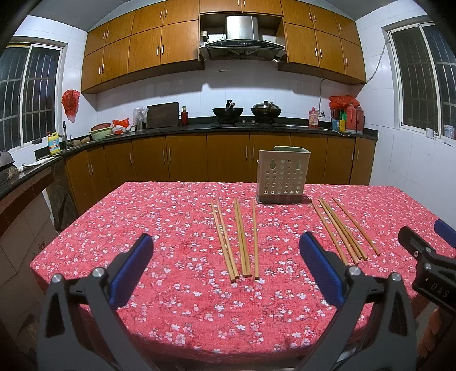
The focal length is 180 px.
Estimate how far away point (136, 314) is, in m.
0.166
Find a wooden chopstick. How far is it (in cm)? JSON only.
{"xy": [219, 232], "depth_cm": 34.5}
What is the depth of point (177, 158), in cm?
159.2
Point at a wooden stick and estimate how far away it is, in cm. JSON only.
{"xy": [350, 217], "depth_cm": 37.4}
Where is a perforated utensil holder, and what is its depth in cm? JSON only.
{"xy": [282, 168], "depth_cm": 42.8}
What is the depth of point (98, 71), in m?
1.365
